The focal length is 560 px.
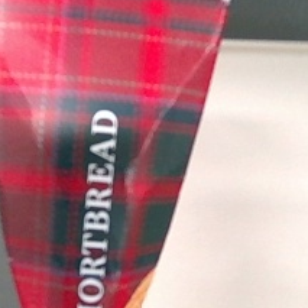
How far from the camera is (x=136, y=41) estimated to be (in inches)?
4.07

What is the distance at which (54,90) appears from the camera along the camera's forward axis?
0.335ft

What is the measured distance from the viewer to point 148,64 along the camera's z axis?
0.104 meters

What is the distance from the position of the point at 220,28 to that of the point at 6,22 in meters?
0.040

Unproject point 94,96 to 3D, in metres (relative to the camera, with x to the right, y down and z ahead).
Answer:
(-0.011, -0.010, 0.102)

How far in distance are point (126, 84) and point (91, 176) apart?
0.018m

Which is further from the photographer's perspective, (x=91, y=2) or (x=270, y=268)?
(x=270, y=268)

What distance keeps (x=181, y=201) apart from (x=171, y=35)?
306 mm

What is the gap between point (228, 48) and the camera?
404 mm

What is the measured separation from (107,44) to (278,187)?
0.334 metres

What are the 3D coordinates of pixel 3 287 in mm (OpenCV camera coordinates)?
(-107, 95, 386)

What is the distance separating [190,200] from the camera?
407mm

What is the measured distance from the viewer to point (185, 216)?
0.407 metres

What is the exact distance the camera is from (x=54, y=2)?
10.2cm

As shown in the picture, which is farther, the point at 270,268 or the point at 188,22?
the point at 270,268

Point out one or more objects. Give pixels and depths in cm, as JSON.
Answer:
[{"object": "box", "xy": [97, 187], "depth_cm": 10.3}]

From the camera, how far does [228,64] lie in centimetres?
40.5
